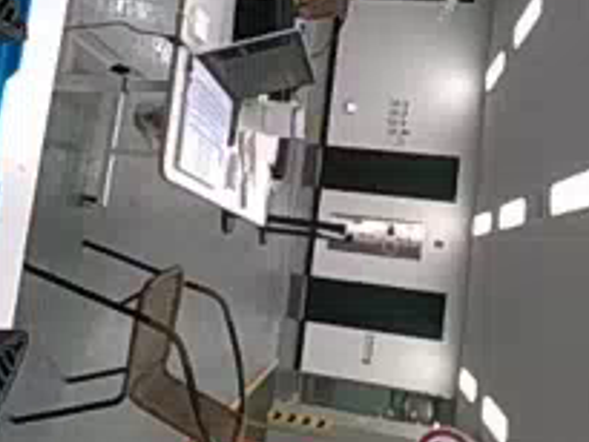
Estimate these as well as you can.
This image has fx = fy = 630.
The spot at 458,150 — depth?
=> about 8.40 metres
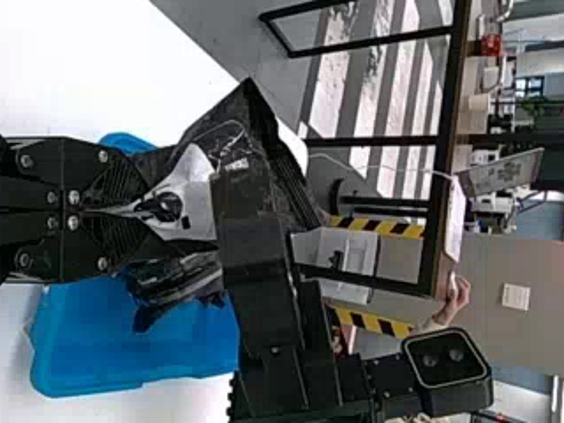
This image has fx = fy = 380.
The spot at 430,281 — depth?
=> about 1.17 metres
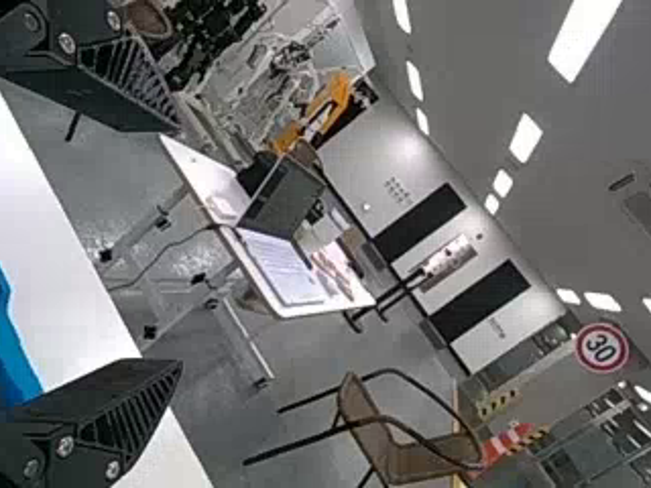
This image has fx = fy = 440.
The spot at 1,291 — depth?
=> about 0.29 metres
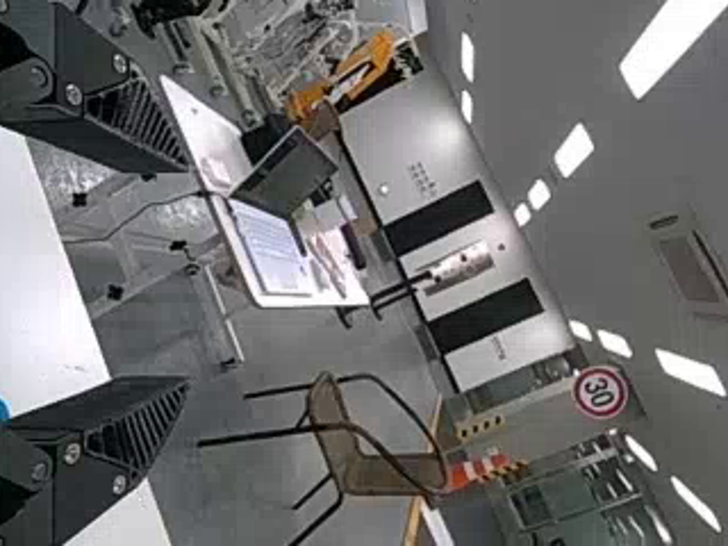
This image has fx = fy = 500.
The spot at 588,242 — depth?
=> about 5.92 metres
